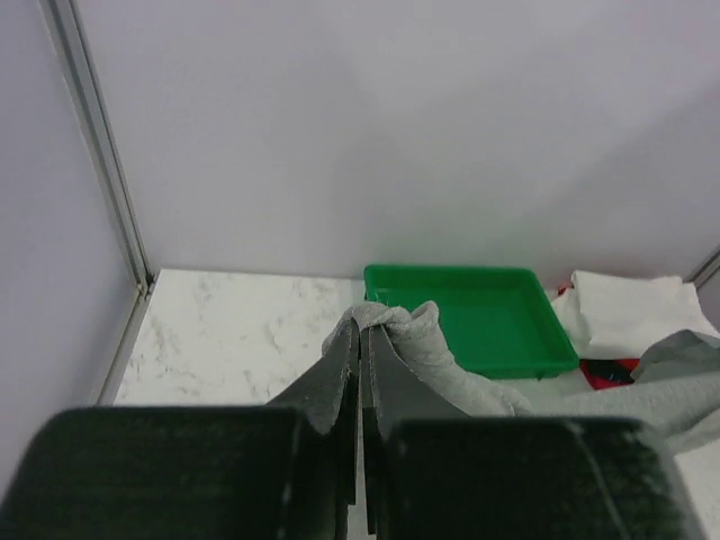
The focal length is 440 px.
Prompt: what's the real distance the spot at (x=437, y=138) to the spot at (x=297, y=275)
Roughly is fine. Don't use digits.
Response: forty centimetres

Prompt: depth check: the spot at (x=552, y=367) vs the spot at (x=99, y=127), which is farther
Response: the spot at (x=552, y=367)

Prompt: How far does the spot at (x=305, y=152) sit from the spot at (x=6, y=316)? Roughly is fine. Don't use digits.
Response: forty-five centimetres

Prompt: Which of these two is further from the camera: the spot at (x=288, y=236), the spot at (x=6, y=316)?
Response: the spot at (x=288, y=236)

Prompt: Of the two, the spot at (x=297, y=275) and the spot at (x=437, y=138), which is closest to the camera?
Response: the spot at (x=437, y=138)

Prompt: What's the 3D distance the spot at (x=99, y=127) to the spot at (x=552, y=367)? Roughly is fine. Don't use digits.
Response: eighty-three centimetres

